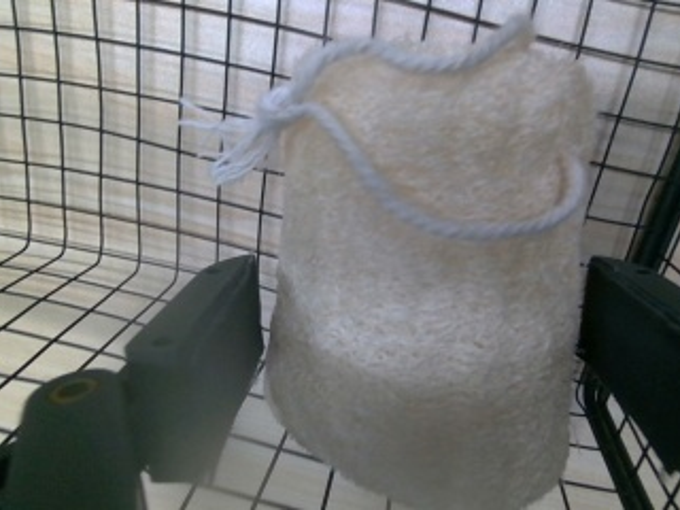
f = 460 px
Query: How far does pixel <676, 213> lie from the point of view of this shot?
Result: The camera is 11.3 cm from pixel <676, 213>.
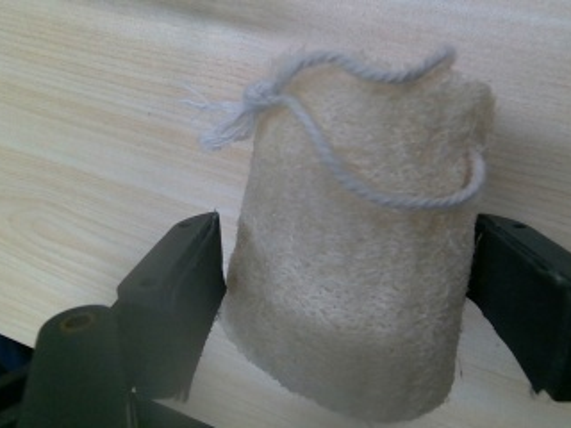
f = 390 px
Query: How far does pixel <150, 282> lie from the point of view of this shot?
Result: The camera is 7.1 cm from pixel <150, 282>.
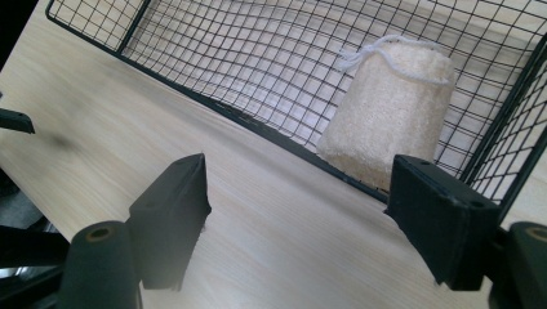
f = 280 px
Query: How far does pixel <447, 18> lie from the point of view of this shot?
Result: The camera is 20.5 cm from pixel <447, 18>.
